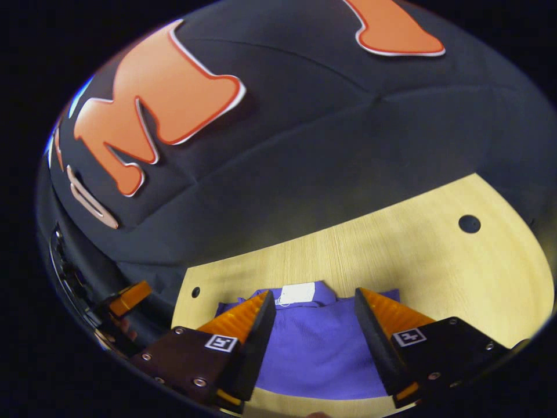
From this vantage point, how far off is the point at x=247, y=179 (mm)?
310mm
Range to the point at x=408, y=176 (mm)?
298mm
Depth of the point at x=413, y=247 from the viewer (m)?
0.289m
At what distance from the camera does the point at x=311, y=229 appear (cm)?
45.9cm
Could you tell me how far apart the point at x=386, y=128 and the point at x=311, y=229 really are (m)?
0.319m
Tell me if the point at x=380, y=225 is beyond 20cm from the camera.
Yep
